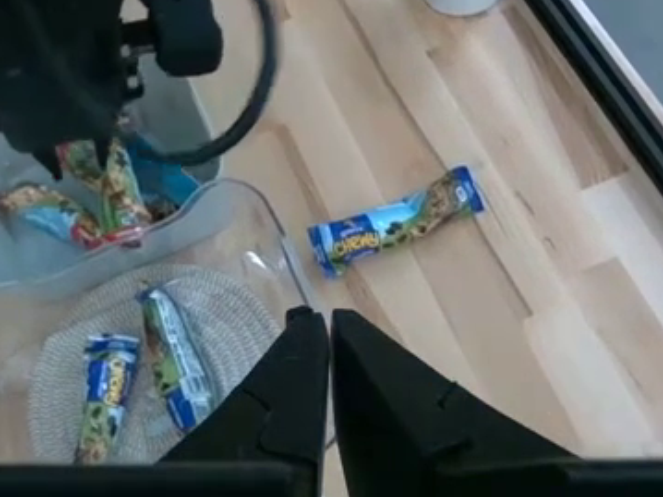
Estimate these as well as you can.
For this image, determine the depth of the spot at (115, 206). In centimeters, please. around 41.8 centimeters
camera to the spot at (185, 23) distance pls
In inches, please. around 12.7 inches
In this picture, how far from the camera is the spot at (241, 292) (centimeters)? around 44.6 centimeters
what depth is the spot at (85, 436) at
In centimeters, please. around 38.6 centimeters
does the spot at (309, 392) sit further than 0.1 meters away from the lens no
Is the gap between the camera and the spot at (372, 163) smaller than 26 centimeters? no
